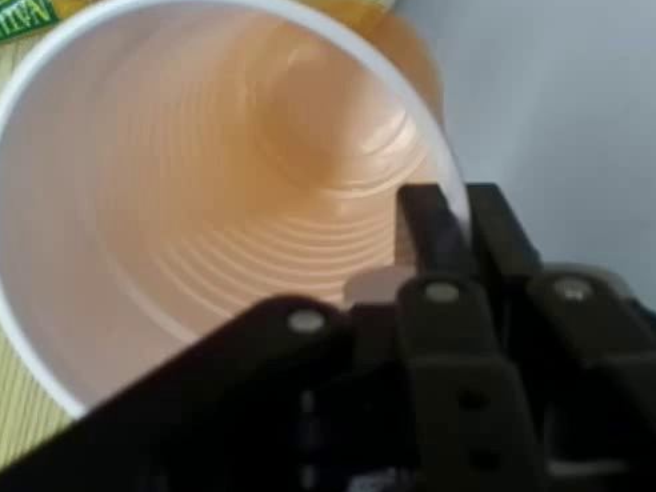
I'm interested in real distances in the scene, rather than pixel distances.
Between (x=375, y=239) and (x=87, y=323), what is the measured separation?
0.084 metres

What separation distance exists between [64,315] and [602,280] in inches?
3.97

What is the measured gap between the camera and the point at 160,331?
20.1 centimetres

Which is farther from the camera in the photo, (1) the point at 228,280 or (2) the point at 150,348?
(1) the point at 228,280

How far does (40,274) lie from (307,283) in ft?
0.220

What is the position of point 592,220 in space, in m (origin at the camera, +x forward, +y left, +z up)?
(0.346, -0.091, 0.009)

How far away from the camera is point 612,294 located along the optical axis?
5.17 inches

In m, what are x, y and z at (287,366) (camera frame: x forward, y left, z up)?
(0.114, 0.005, -0.014)

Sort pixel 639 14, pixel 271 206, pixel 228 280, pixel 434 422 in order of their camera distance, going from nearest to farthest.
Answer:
1. pixel 434 422
2. pixel 228 280
3. pixel 271 206
4. pixel 639 14

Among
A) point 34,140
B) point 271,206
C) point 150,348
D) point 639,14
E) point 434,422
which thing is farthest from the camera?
point 639,14

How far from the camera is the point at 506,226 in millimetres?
151

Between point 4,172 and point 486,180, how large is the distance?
20.8 cm

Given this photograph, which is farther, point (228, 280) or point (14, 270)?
point (228, 280)

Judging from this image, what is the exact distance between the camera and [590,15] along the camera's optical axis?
0.323 m

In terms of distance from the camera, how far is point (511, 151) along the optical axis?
0.342 m

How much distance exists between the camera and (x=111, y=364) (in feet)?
0.616

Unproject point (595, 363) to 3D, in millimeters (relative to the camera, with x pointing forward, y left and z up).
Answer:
(110, -29, -13)

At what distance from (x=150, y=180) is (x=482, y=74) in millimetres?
157

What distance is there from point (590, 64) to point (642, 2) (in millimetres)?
26

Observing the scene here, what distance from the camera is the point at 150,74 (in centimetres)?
20.5

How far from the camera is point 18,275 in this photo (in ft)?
0.581

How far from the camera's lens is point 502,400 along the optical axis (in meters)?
0.101

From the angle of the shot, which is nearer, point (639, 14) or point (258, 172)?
point (258, 172)
